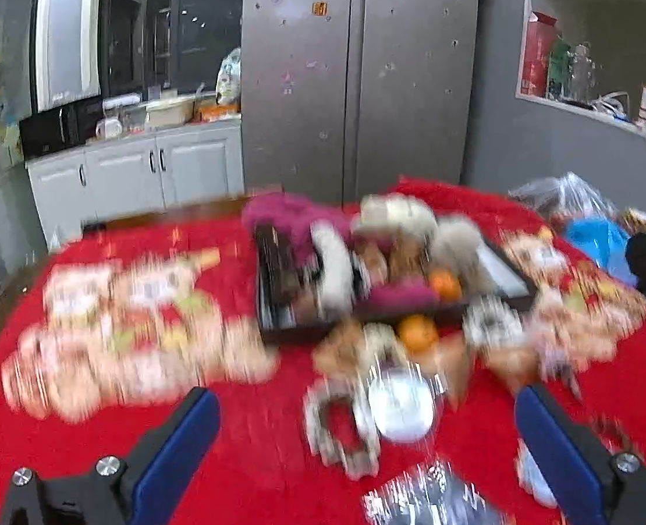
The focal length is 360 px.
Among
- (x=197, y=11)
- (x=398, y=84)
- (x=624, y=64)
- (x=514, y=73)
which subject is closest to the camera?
(x=624, y=64)

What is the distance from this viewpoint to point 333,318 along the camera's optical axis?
324mm

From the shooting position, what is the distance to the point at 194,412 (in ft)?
0.304

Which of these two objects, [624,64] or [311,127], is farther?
[311,127]

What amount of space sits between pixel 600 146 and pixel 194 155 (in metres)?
1.675

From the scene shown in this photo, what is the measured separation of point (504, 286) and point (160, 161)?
66.67 inches

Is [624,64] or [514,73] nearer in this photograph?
[624,64]

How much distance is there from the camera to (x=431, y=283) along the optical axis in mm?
372

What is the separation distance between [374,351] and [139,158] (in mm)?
1733

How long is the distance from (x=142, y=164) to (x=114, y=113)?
1.500 ft

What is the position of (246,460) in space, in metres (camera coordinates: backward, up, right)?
(-0.236, -0.147, -0.062)

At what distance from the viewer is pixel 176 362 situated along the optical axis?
324mm

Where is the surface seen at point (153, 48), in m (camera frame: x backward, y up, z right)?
(-1.721, 1.298, -1.071)

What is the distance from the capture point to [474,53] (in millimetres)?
1232

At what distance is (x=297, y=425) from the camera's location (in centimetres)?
26.5

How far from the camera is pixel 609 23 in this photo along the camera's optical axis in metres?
0.669

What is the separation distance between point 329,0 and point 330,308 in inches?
47.51

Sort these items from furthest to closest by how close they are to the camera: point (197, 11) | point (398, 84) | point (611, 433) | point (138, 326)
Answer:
point (197, 11)
point (398, 84)
point (138, 326)
point (611, 433)

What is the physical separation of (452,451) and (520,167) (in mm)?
1151

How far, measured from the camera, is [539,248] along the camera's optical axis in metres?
0.472

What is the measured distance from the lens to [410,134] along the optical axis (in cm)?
132.0

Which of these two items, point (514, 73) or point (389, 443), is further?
point (514, 73)

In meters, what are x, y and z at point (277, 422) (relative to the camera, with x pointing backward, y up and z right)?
(-0.268, -0.128, -0.039)
